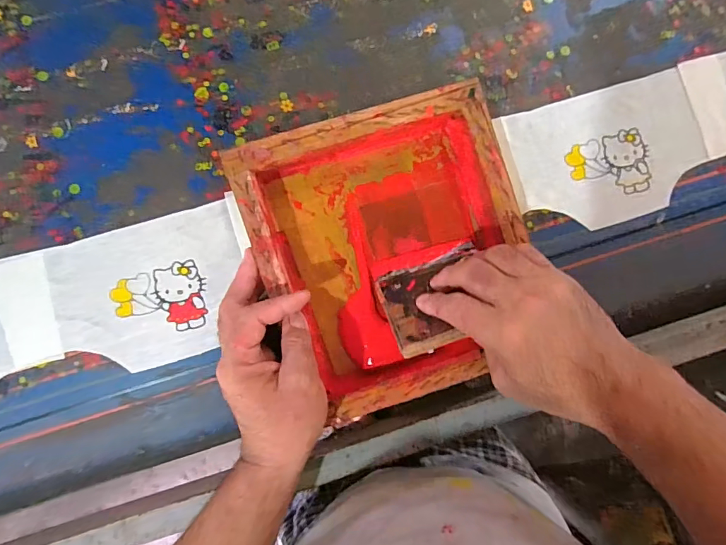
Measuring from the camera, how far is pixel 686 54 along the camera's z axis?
0.454 meters

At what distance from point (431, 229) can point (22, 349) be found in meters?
0.402

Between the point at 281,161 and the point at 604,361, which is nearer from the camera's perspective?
the point at 604,361

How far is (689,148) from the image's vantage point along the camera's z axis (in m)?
0.449

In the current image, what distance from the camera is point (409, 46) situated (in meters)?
0.443

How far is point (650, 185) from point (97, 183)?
547 mm

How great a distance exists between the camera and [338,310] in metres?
0.431

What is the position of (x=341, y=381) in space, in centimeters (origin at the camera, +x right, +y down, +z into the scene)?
(-2.0, 10.3, 41.9)

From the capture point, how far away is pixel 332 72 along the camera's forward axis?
0.440m

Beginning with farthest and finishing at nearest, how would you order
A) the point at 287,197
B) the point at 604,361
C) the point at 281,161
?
the point at 287,197
the point at 281,161
the point at 604,361

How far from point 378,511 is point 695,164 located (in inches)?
17.90

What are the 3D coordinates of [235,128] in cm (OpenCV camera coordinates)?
(-12.4, -13.9, 42.9)

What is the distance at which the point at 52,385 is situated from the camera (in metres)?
0.416

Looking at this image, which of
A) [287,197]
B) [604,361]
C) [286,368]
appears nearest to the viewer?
[604,361]

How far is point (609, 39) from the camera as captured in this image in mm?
449

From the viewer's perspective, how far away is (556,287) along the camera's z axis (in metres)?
0.310

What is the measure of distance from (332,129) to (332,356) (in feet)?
0.686

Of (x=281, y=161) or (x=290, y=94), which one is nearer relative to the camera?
(x=281, y=161)

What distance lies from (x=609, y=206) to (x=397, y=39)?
0.892 feet

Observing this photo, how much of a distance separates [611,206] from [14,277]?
0.582 metres

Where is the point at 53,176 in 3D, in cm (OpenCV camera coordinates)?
(-29.5, -9.2, 42.1)

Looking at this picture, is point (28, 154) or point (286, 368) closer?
point (286, 368)

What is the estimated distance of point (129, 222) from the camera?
1.389 feet
